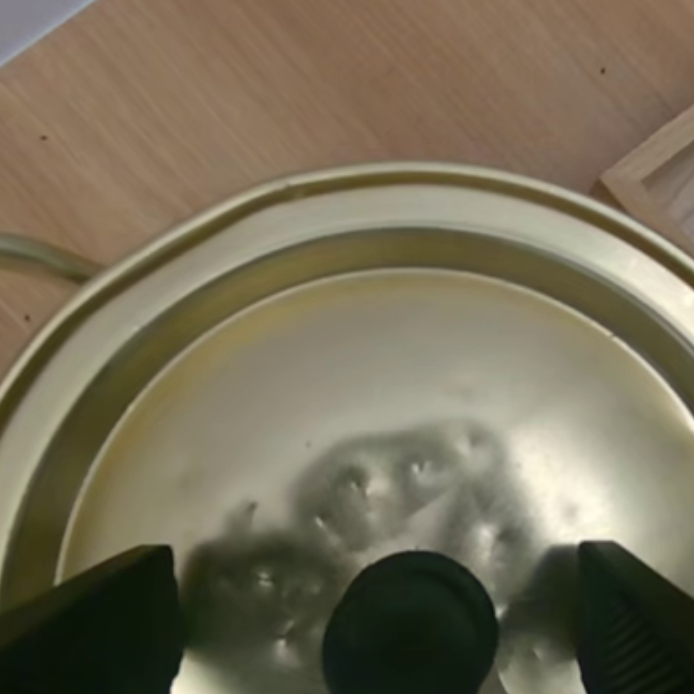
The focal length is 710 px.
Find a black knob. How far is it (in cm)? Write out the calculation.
Location: (409, 642)
Edge pixels: (335, 608), (482, 685)
Size in pixels = √((482 - 335)² + (685 - 608)²) = 166 px
True size ≈ 2.5 cm
Distance = focal length · true size / size in pixels = 710 · 2.5 / 166 = 10.7 cm
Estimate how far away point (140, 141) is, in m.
0.214
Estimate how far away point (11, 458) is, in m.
0.126
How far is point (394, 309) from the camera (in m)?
0.136
